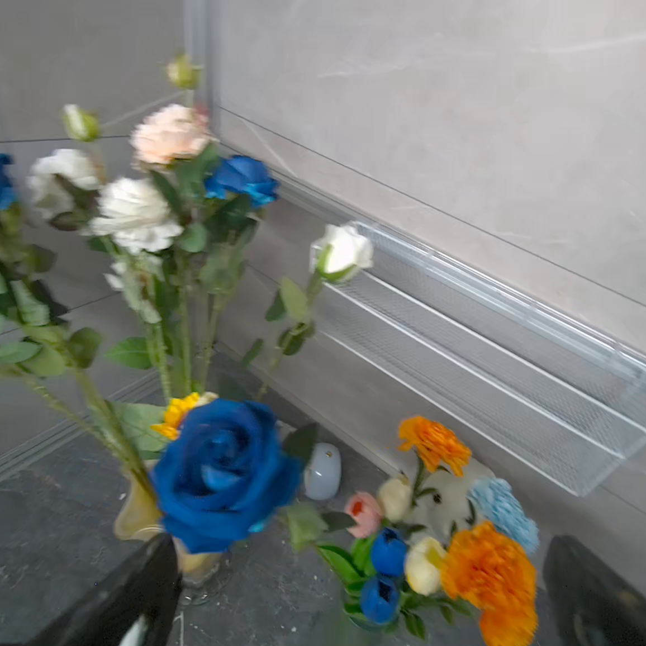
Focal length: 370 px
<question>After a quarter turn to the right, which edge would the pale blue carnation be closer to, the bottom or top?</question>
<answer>Bottom.</answer>
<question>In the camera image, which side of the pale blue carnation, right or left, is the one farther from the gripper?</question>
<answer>Right.</answer>
